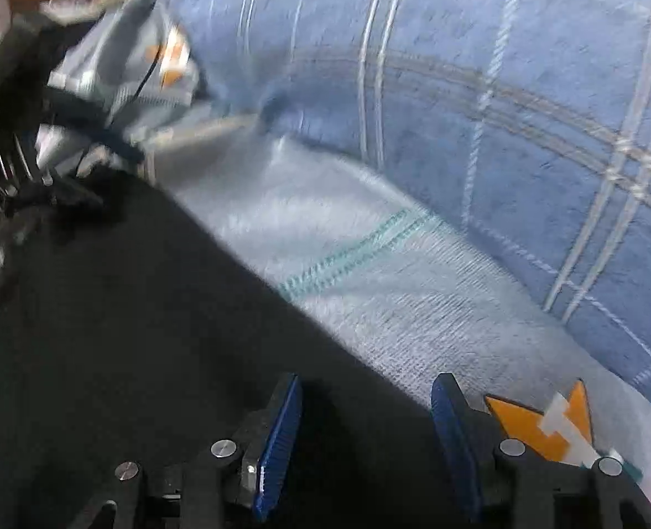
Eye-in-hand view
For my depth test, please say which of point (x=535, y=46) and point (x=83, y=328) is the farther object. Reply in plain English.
Point (x=83, y=328) is deeper.
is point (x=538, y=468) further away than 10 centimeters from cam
Nope.
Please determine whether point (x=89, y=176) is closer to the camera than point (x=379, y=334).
Nope.
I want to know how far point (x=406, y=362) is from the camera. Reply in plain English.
Depth: 15.1 centimeters.
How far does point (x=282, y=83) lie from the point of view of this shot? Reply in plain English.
Around 25.6 centimeters.
